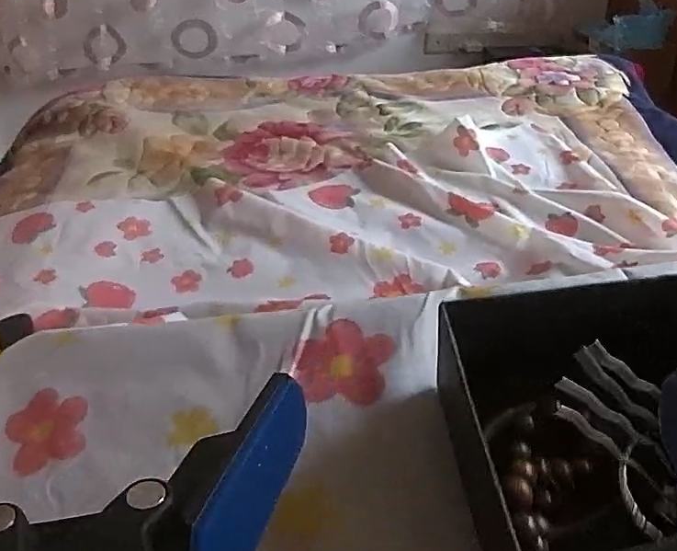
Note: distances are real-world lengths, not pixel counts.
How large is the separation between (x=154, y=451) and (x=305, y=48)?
186.2 cm

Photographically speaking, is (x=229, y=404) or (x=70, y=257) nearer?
(x=229, y=404)

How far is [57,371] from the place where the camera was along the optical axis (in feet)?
0.99

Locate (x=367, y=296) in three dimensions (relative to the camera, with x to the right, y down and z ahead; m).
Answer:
(0.036, 0.026, 0.703)

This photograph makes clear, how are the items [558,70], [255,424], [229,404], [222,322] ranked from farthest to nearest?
[558,70]
[222,322]
[229,404]
[255,424]

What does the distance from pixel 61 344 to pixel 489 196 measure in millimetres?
695

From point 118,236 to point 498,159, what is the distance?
0.66m

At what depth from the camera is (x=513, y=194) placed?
856 mm

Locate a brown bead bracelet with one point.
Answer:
(544,478)

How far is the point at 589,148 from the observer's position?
0.97 meters

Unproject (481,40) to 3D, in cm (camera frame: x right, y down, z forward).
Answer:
(50.5, -87.6, 192.3)

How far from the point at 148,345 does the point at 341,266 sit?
45.3cm

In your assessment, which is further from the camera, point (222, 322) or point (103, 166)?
point (103, 166)

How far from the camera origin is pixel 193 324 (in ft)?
1.07

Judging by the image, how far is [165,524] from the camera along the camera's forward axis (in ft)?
0.26

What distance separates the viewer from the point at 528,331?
251 mm

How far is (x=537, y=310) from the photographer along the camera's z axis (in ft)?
0.81

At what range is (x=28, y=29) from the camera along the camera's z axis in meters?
1.67

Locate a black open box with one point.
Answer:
[475,369]
